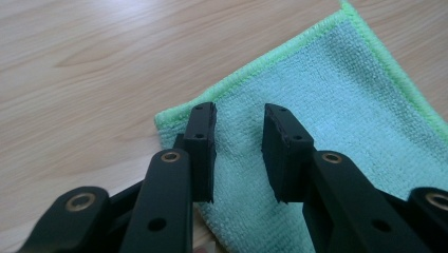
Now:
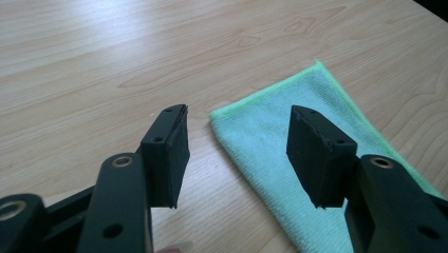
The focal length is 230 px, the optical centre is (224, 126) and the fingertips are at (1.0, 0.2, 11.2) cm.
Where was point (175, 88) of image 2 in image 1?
[146, 63]
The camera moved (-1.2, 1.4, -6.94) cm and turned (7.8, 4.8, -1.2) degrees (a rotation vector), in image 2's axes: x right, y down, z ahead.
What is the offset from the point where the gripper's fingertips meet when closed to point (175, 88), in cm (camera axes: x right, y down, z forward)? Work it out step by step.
Same point in image 1: (146, 63)
Lens distortion: small
With the camera's turn undone = (146, 63) rotated by (-7.8, -4.8, 1.2) degrees = (127, 92)
Disparity in x = 127 - 175 = -48 px
Pixels from centre = 127 - 224 = -97 px
Depth = (focal length * move right - pixels from centre * move ahead) / disparity = (230 * (-1.2) - (-97) * (-6.94)) / (-48) = (-276 - 673.18) / (-48) = -949.18 / (-48) = 19.8 cm
Right of the camera = (x - centre x) * depth / focal length = (175 - 224) * 19.8 / 230 = -4.2 cm
Down from the camera = (y - centre y) * depth / focal length = (88 - 126) * 19.8 / 230 = -3.3 cm
From the fingertips = (right, down, depth) - fingertips = (-4.2, -3.3, 19.8) - (1.0, 0.2, 11.2) = (-5.2, -3.5, 8.6) cm
Would the fingertips close on that exact spot? no
